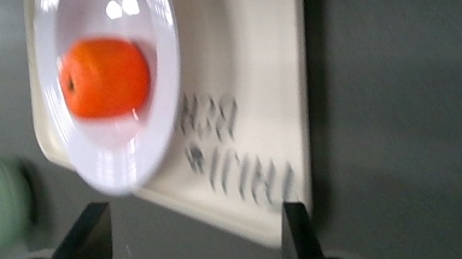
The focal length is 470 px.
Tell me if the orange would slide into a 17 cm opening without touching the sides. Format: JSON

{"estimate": true}

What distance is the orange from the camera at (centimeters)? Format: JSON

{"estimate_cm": 34.0}

